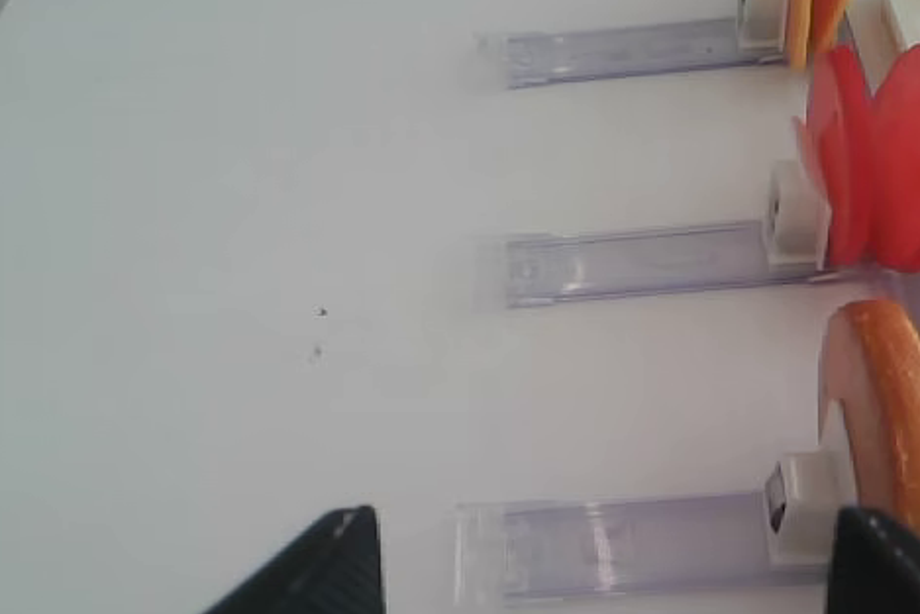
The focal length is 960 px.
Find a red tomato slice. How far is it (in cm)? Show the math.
Pixel: (836, 140)
Opposite edges: (829, 50), (844, 265)
Size in pixels = √((844 − 829)² + (265 − 50)²) = 216 px
Physical size ≈ 7.9 cm
Depth = focal length × physical size ÷ size in pixels = 960 × 7.9 ÷ 216 = 35.1 cm
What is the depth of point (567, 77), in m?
0.477
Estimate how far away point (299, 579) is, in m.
0.095
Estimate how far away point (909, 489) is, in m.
0.238
